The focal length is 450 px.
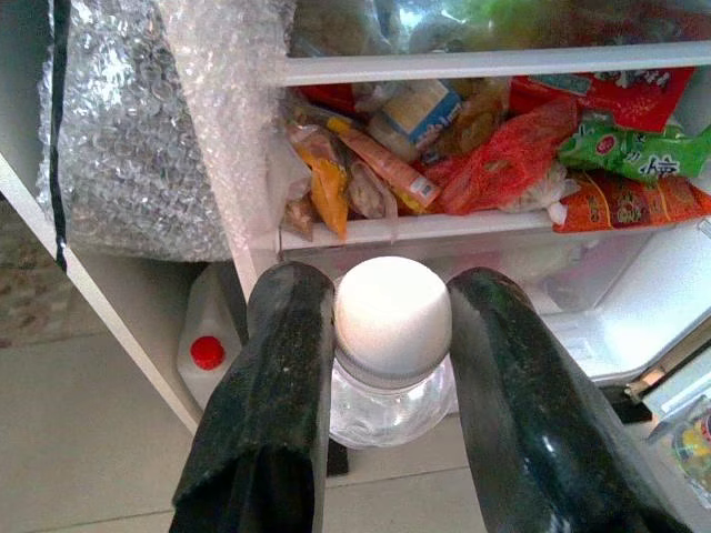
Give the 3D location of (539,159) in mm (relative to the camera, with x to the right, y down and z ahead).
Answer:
(217, -127, 544)

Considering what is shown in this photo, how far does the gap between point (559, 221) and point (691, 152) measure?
157mm

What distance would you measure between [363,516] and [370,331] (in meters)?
0.721

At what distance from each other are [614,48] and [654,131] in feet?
0.446

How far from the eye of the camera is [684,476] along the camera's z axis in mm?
646

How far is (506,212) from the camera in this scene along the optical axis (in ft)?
1.904

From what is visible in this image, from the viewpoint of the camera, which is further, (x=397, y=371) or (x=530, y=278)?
(x=530, y=278)

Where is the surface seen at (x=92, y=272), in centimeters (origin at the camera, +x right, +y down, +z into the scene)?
(-23.2, 0.7, 39.3)

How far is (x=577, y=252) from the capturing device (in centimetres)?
65.6

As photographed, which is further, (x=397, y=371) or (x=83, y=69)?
(x=83, y=69)

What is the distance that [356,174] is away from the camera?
55.5 cm

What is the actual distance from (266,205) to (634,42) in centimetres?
49.1

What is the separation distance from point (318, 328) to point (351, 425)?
0.180ft

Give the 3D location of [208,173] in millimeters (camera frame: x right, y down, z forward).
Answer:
(-96, -58, 288)

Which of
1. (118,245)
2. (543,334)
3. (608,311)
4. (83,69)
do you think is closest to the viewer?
(543,334)

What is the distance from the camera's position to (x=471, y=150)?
56.5 cm

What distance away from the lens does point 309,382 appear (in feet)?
0.206

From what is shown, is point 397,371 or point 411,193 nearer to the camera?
point 397,371

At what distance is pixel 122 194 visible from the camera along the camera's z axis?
0.934ft

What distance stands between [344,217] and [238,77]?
0.901 ft

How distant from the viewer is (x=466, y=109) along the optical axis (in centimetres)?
55.4

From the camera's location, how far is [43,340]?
91.0cm

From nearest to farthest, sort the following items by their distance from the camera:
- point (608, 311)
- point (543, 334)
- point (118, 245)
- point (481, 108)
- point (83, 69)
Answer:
point (543, 334)
point (83, 69)
point (118, 245)
point (481, 108)
point (608, 311)
